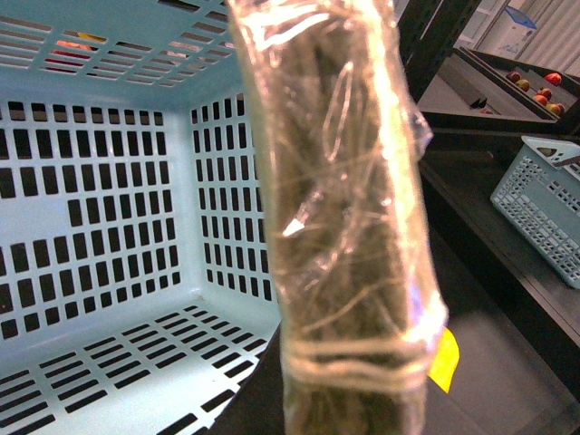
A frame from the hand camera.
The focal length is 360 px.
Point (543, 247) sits 90.4 cm from the camera.
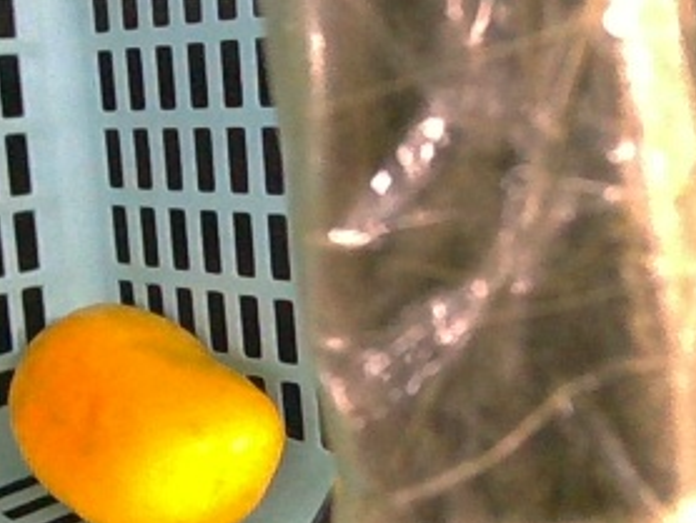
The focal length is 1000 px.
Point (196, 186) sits 31.8 cm from the camera.
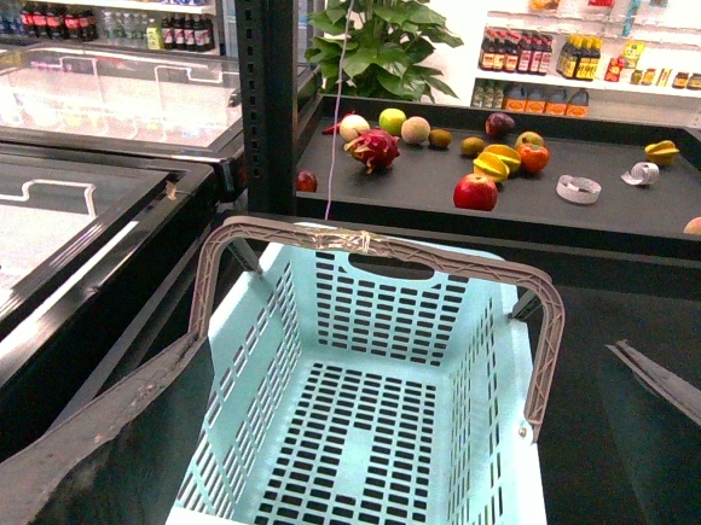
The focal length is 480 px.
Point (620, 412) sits 9.3 cm from the camera.
